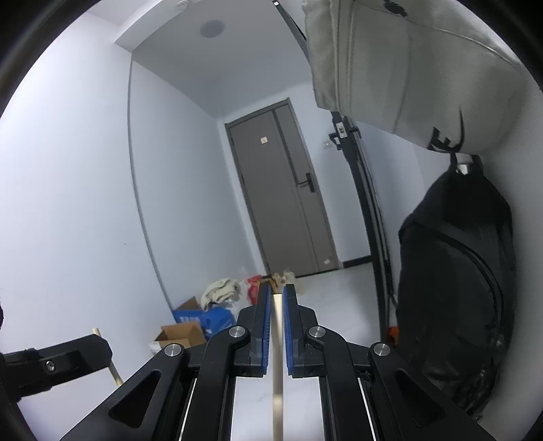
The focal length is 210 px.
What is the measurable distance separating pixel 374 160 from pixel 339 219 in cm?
120.5

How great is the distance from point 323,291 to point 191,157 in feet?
5.421

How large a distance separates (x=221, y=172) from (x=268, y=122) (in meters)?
0.783

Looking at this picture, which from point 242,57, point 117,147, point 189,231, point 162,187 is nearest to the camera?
point 117,147

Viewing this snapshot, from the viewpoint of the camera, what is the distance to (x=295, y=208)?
7.337ft

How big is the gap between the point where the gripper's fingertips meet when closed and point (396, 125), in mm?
195

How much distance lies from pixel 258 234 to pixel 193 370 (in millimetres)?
2357

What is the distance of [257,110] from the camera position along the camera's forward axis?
213.7 cm

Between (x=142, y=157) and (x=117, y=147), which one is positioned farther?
(x=142, y=157)

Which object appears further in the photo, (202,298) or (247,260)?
(247,260)

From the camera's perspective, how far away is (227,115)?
223.7cm

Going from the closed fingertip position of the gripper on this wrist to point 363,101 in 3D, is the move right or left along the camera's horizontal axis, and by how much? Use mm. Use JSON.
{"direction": "right", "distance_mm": 82}

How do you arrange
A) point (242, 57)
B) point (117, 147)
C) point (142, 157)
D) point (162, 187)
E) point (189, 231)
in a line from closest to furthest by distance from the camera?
point (117, 147)
point (142, 157)
point (162, 187)
point (189, 231)
point (242, 57)

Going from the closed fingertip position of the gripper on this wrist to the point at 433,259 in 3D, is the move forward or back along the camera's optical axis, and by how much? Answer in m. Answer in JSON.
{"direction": "forward", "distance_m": 0.082}

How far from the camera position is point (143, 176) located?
1091mm

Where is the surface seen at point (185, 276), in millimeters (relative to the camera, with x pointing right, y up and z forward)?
(-619, -276, 1290)

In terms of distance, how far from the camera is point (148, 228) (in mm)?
1070

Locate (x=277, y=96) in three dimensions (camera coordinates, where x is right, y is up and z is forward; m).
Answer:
(0.002, 1.606, 2.037)

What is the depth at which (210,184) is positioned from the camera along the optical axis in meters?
1.884

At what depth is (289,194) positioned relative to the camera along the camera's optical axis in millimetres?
2225

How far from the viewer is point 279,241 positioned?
7.729 ft

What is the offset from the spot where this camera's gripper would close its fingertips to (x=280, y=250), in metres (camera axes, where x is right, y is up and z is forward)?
(0.028, -0.138, 2.248)

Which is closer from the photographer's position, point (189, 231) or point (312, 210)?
point (189, 231)

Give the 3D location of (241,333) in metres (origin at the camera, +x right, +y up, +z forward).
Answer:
(-0.014, -0.037, 0.072)

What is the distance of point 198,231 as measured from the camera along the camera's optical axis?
5.104 feet

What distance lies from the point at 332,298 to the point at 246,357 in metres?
1.635

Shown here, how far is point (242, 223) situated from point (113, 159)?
1.612m
